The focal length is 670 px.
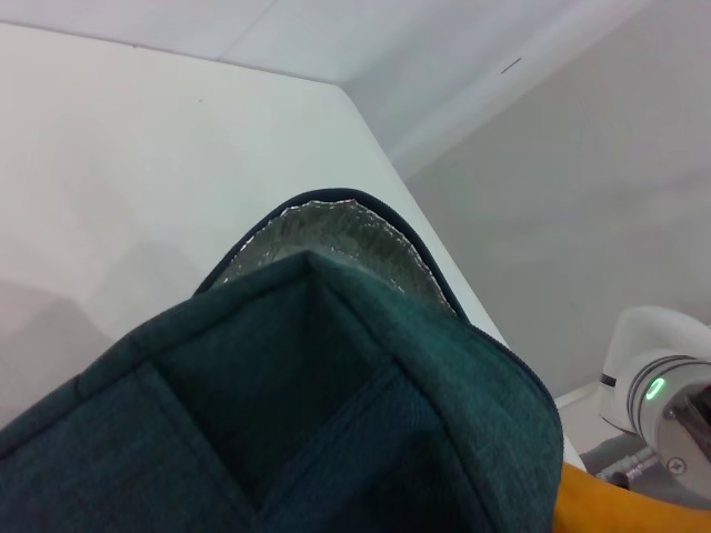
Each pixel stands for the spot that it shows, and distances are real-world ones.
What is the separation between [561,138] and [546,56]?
0.830 ft

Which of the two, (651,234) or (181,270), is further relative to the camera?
(651,234)

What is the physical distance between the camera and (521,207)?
1.572 meters

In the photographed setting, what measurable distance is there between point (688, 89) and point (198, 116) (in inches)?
47.54

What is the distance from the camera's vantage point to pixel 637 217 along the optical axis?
151.0 cm

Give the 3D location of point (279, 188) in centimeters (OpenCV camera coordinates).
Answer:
(-6.2, -7.3, 61.0)

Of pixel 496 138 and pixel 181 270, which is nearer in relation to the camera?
pixel 181 270

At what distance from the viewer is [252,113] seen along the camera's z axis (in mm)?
640

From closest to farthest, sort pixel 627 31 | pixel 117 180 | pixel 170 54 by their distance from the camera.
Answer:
1. pixel 117 180
2. pixel 170 54
3. pixel 627 31

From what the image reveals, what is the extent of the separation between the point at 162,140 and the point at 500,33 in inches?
27.02

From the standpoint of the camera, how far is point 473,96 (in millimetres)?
1266

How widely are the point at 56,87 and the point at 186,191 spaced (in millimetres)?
107

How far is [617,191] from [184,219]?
125.5cm

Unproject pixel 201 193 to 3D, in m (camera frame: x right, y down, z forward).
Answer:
(-0.110, -0.057, 0.510)

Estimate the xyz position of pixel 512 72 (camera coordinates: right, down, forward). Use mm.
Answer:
(308, -369, 1276)

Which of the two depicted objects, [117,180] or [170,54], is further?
[170,54]

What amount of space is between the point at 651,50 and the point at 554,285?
54.6cm

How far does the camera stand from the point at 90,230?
402 mm

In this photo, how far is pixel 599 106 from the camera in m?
1.466

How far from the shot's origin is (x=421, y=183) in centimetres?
162.3

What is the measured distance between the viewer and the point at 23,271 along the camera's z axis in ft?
1.151

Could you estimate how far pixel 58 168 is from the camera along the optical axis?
0.407 meters

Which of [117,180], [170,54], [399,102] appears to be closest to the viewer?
[117,180]
